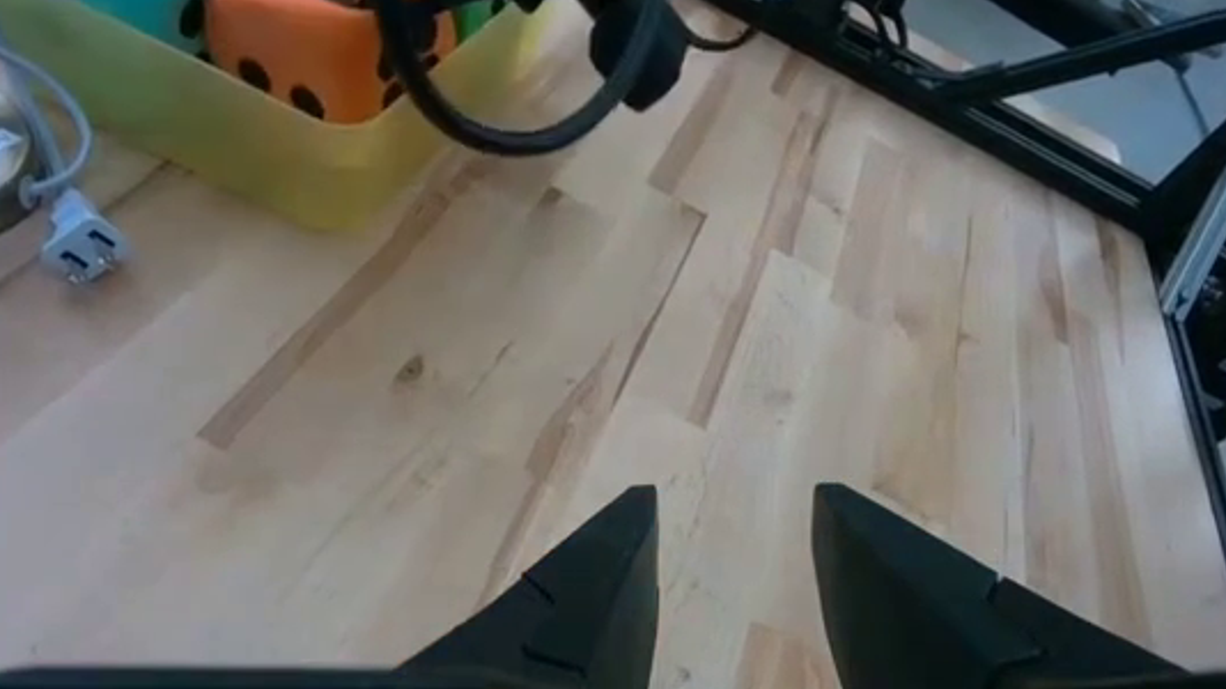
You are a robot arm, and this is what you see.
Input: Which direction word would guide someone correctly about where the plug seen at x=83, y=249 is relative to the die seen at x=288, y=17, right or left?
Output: left
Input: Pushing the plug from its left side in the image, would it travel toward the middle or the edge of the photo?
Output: the middle
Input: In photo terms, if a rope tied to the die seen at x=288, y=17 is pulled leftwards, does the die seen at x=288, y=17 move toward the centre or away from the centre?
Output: away from the centre
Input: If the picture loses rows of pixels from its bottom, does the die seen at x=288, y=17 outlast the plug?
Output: yes
